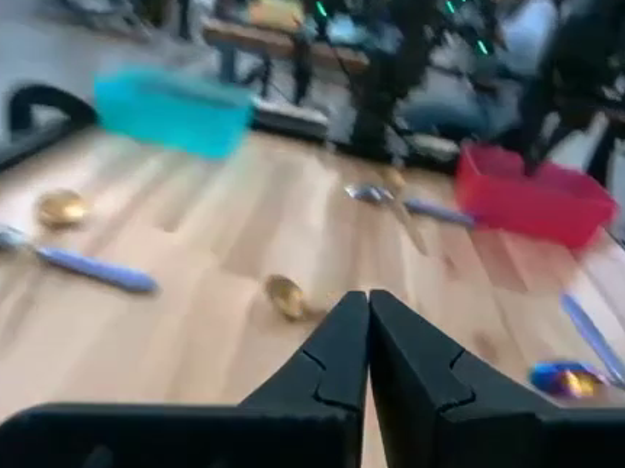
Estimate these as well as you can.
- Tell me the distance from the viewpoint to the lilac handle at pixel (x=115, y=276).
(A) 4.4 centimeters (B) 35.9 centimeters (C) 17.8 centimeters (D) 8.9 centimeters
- B
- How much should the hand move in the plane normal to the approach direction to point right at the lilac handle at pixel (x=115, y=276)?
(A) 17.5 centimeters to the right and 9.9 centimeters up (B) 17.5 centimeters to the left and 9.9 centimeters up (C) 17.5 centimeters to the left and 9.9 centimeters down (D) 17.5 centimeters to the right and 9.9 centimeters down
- C
